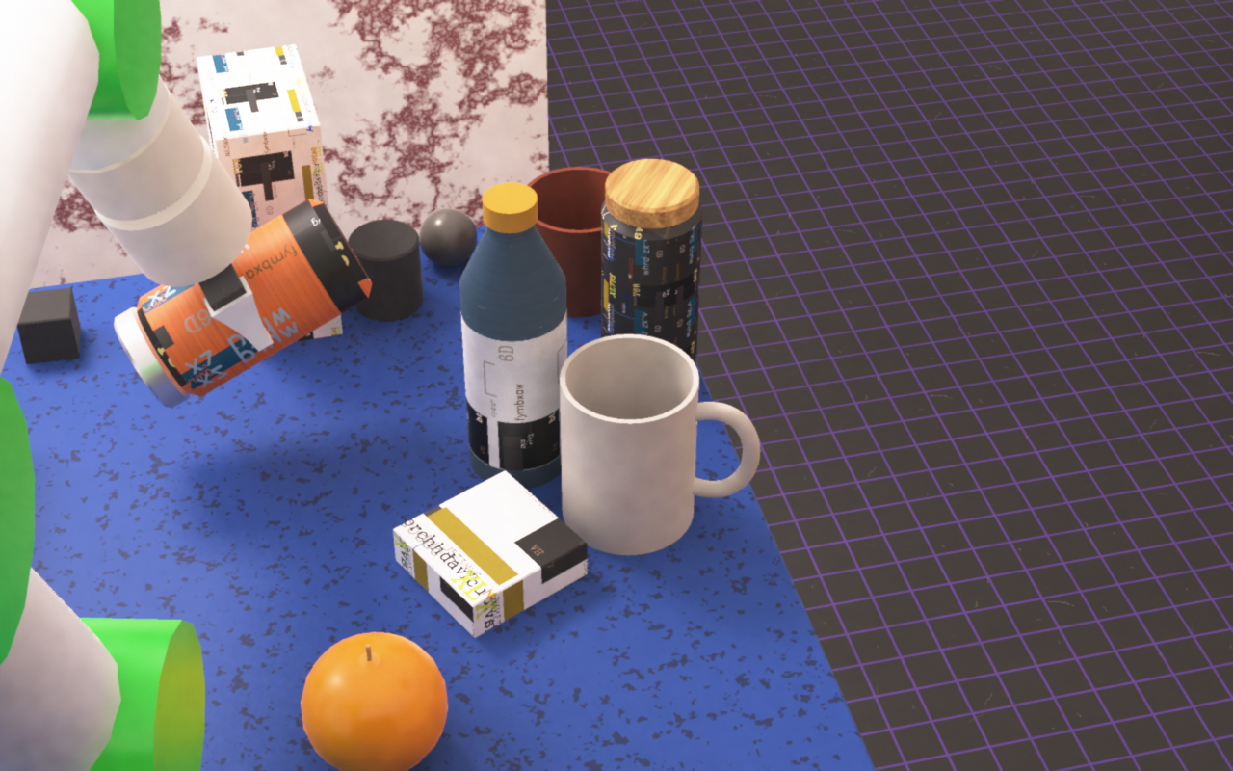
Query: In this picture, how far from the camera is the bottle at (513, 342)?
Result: ~109 cm
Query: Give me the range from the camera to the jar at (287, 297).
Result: ~111 cm
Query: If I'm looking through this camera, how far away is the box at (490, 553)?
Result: ~108 cm
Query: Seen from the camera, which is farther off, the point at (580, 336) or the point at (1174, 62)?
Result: the point at (1174, 62)
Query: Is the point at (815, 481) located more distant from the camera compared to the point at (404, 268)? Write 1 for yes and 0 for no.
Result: 1
